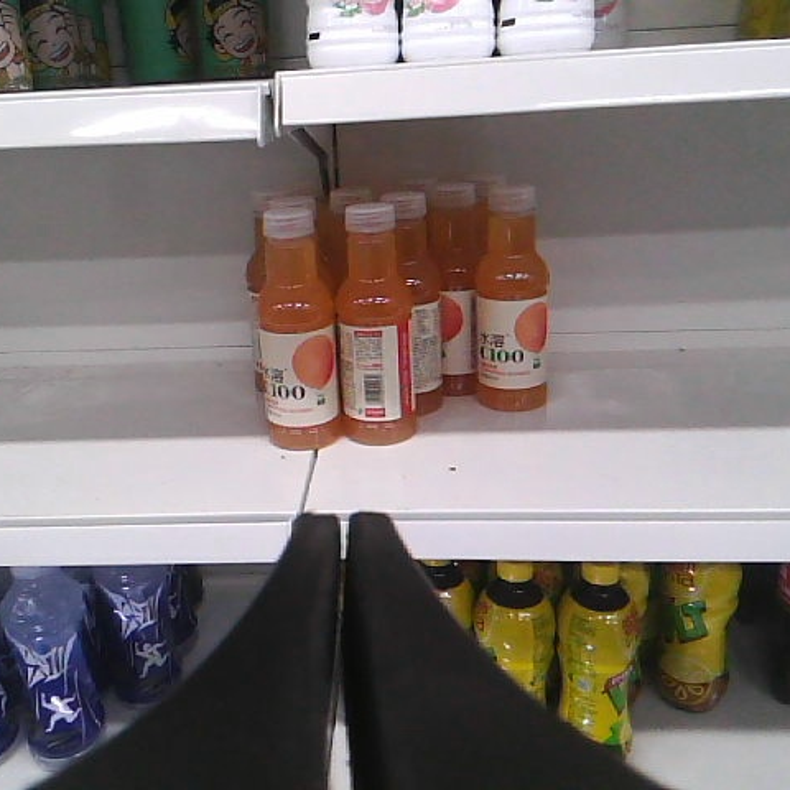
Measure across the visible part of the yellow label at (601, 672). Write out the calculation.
Physical span: about 5.4 cm
Opposite edges: (562, 670), (629, 674)
Apparent span = sqrt((629 - 562)^2 + (674 - 670)^2) = 67 px
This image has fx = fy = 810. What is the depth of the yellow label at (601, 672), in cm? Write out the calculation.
Depth = focal length * physical span / apparent span = 810 * 5.4 / 67 = 65.3 cm
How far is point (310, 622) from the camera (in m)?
0.09
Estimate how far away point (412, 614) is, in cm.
8.7
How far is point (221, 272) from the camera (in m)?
0.88
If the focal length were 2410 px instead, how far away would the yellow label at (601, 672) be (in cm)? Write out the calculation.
Depth = focal length * physical span / apparent span = 2410 * 5.4 / 67 = 194.2 cm
